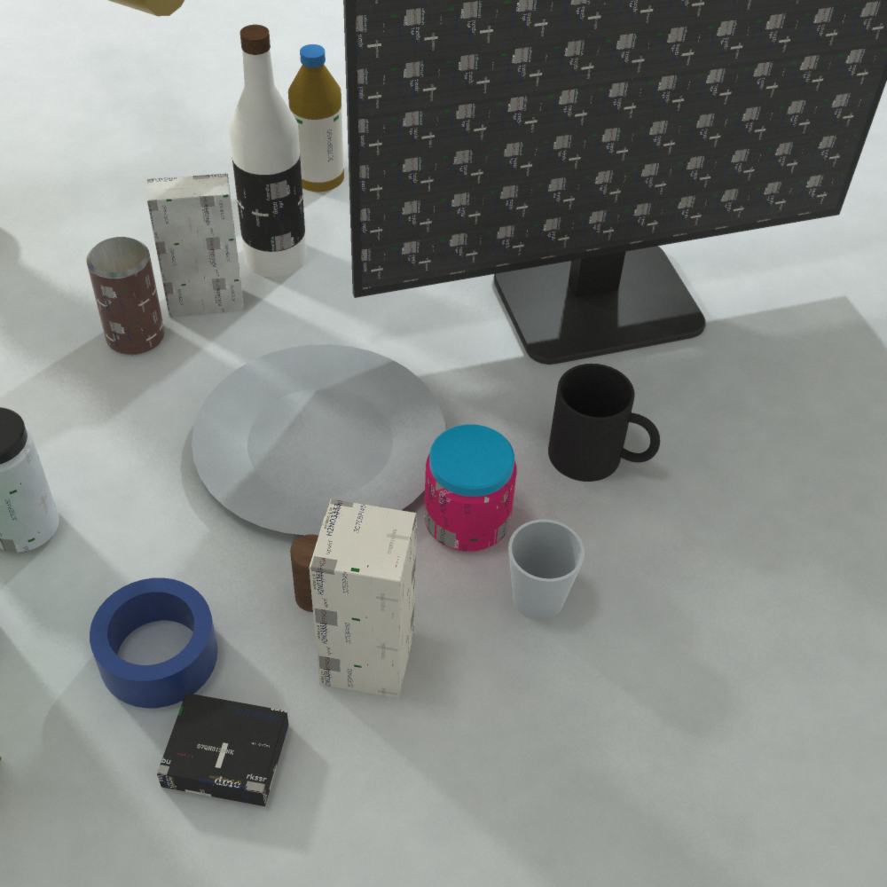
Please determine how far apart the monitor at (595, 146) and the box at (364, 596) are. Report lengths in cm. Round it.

About 56 cm.

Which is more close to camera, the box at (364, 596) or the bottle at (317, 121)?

The box is in front.

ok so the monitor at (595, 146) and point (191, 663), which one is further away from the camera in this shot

The monitor at (595, 146) is farther.

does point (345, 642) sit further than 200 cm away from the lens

No

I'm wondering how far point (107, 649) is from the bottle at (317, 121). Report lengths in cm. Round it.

~73 cm

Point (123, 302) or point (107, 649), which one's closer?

Point (107, 649) is closer to the camera.

